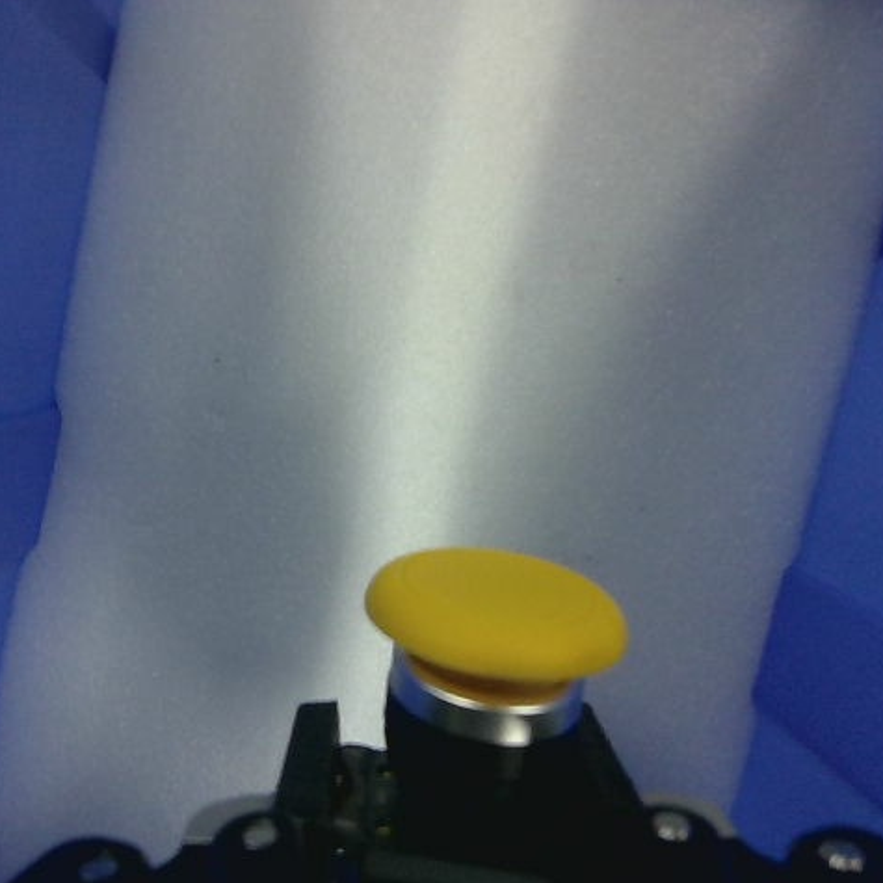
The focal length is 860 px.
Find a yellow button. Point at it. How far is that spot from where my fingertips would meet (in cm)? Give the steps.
Where the fingertips would meet: pixel (442, 755), depth: about 16.0 cm
Yellow button: pixel (500, 616), depth: about 14.2 cm
Forward = object depth - fingertip depth = 14.2 - 16.0 = -1.8 cm
Right of the fingertips: about 0.8 cm
Down from the fingertips: about -2.9 cm
Total distance = sqrt(forward^2 + right^2 + down^2) = sqrt((-1.8)^2 + 0.8^2 + (-2.9)^2) = 3.5 cm
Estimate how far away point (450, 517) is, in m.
0.200
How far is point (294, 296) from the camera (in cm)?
19.4
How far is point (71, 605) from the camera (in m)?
0.199
